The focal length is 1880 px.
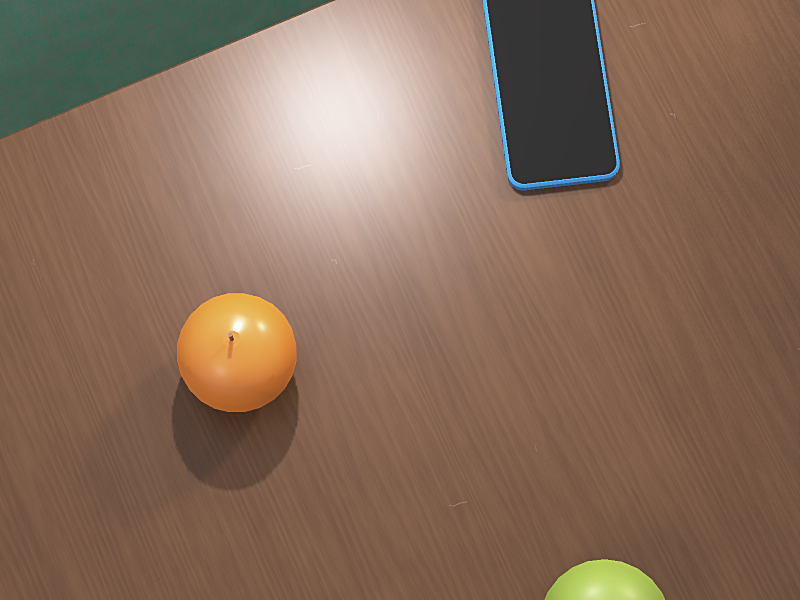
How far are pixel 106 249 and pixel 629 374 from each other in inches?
12.97

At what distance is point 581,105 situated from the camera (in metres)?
1.171

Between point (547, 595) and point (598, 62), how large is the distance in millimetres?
341

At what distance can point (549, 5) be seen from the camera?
1189mm

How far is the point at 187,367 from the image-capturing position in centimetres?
108.4

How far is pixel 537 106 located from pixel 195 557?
1.142 feet

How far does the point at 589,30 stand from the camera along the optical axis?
1184 mm

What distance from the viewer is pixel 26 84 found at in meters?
1.463

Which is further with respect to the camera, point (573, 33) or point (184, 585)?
point (573, 33)

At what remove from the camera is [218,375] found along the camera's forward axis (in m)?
1.074

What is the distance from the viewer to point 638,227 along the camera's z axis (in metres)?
1.158

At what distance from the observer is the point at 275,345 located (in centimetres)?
108.1

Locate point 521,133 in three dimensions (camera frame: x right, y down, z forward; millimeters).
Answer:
(76, -104, 1166)

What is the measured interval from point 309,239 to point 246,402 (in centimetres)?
12.5

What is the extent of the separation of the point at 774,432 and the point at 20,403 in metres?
0.453

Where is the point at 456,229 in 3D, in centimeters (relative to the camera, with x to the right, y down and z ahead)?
(3.5, -4.4, 115.8)

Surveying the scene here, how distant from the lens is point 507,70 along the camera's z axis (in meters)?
1.177

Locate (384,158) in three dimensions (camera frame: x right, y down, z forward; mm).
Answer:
(-10, -88, 1171)

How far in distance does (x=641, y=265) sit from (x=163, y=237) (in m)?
0.295
